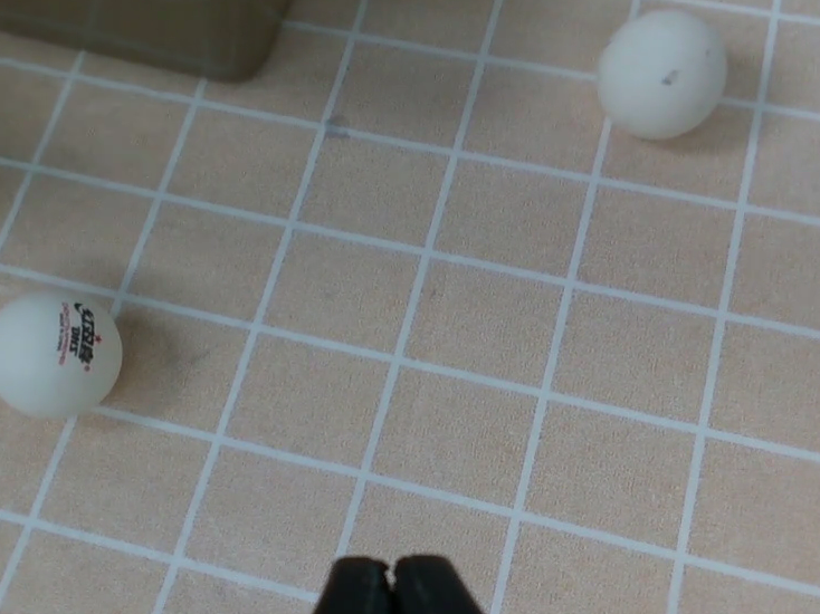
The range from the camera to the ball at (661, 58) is 0.310m.
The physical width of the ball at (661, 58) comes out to 0.039m.
